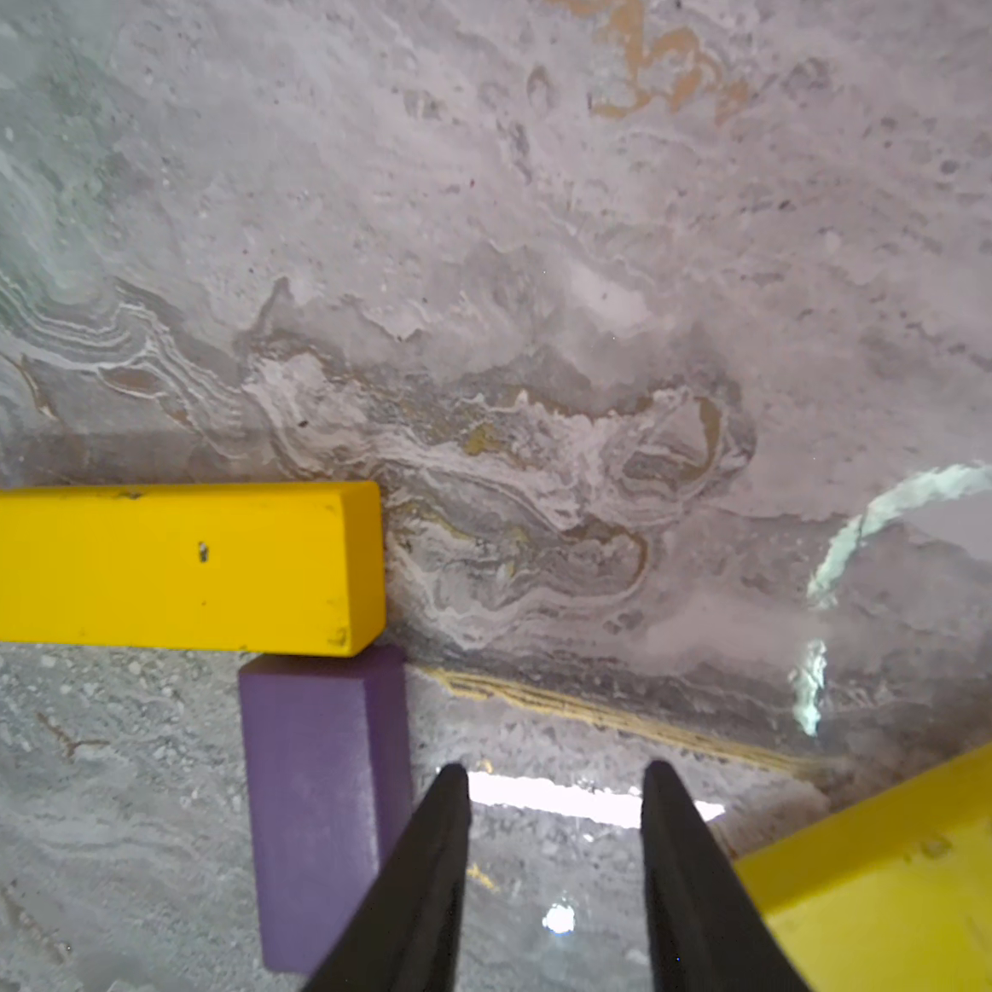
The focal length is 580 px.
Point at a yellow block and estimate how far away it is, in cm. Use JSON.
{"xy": [216, 567], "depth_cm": 11.1}
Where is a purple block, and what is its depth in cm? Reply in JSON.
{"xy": [323, 709], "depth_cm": 11.0}
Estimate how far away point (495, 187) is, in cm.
11.0
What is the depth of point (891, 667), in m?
0.107
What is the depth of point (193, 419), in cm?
12.6
